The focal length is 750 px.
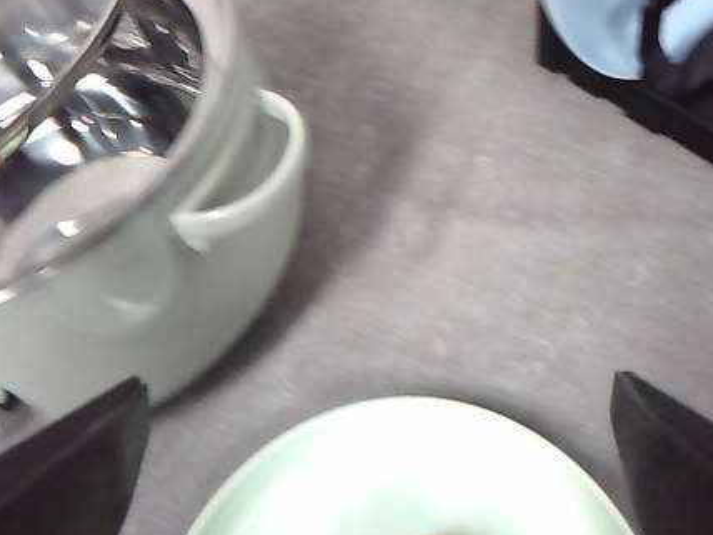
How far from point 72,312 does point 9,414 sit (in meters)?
0.06

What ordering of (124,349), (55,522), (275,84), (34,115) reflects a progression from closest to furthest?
(55,522) → (34,115) → (124,349) → (275,84)

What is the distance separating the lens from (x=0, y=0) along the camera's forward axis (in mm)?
399

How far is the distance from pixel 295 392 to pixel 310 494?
0.05 m

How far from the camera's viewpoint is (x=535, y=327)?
0.37m

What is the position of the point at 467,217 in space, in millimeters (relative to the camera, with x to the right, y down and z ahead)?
(61, -28, 414)

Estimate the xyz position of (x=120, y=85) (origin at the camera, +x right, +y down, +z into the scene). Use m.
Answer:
(-0.135, -0.104, 0.431)

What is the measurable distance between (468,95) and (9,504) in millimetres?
409

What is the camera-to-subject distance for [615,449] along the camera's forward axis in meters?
0.34

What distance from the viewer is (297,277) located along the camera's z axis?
41.5 centimetres

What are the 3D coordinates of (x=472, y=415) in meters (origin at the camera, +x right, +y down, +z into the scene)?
(0.051, 0.065, 0.333)

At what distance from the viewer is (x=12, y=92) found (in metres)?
0.43

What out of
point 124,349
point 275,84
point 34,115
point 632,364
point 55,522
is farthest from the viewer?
point 275,84

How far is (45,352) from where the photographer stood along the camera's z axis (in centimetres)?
30.0

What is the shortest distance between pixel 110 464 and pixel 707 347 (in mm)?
313

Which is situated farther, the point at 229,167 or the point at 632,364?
the point at 632,364

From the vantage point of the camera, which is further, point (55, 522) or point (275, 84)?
point (275, 84)

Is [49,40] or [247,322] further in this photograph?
[49,40]

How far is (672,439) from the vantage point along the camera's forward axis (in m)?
0.10

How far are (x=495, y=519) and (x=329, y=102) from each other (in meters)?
0.27

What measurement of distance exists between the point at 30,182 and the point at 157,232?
196 mm

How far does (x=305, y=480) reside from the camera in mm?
346

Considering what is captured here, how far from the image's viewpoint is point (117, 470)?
0.11m
